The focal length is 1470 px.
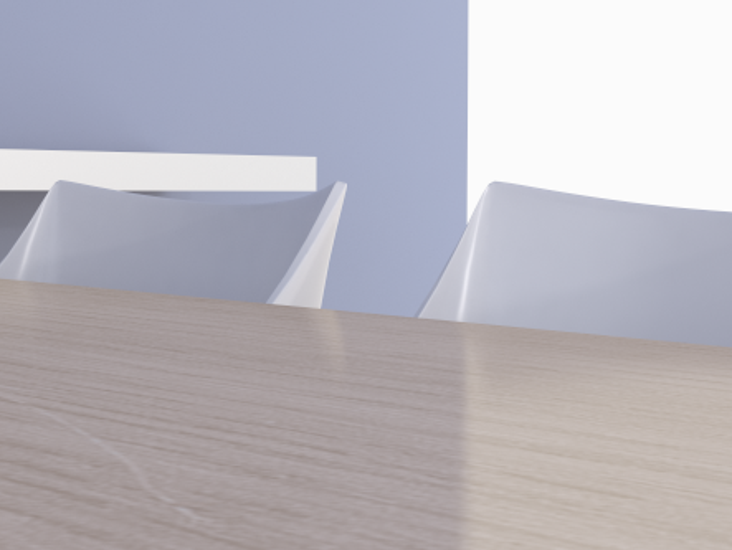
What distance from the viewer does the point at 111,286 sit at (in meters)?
1.45

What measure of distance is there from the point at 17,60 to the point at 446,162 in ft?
3.79

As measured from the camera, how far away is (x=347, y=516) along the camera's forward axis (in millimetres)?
314

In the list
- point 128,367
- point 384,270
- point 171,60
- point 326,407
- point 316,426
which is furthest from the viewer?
point 384,270

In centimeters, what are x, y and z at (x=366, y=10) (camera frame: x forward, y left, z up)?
(332, 0, 60)

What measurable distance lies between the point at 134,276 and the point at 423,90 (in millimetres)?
2094

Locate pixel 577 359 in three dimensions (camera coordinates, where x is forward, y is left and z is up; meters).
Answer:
(0.59, -0.09, -0.03)

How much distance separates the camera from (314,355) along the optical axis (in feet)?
1.99

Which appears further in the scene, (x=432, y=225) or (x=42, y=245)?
(x=432, y=225)

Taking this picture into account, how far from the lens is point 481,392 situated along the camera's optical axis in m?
0.50

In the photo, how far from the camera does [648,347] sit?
0.64 m

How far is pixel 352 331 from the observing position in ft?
2.33

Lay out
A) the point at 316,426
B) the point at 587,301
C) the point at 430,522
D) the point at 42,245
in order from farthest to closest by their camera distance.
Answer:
the point at 42,245 → the point at 587,301 → the point at 316,426 → the point at 430,522

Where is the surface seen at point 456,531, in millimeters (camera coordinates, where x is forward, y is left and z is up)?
(300, -19, -52)

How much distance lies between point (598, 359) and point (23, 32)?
2.32 m

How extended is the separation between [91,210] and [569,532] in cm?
122

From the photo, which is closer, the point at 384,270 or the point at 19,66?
the point at 19,66

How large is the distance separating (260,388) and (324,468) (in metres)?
0.15

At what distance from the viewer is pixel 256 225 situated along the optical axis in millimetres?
1341

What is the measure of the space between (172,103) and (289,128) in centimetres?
31

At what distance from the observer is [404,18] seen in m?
3.40

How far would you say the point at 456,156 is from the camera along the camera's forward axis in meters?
3.54

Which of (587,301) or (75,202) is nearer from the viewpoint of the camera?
(587,301)
